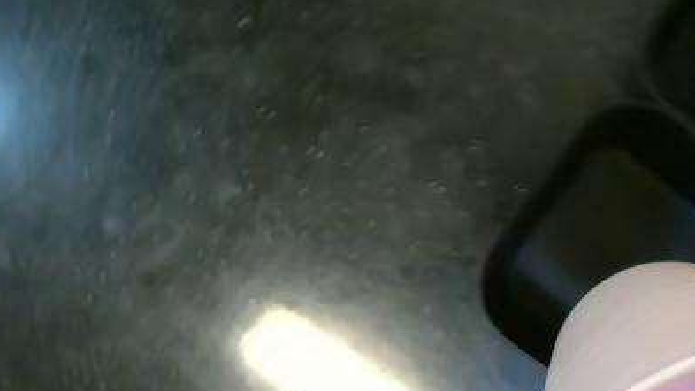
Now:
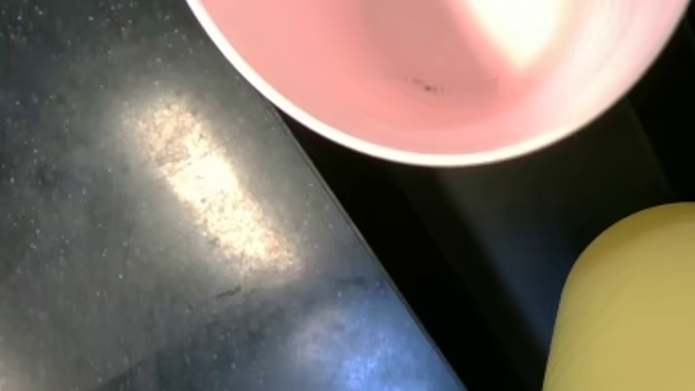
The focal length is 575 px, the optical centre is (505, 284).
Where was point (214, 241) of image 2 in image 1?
out of view
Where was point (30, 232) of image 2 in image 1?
out of view
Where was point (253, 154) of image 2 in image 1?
out of view
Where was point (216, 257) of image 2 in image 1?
out of view
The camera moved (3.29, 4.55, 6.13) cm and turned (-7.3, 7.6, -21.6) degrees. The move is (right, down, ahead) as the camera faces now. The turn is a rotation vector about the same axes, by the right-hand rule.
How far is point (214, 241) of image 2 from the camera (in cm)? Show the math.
Same point in image 1: out of view, so can't triangulate
Estimated depth: about 16.8 cm
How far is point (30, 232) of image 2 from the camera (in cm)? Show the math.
Same point in image 1: out of view, so can't triangulate
Estimated depth: about 16.1 cm
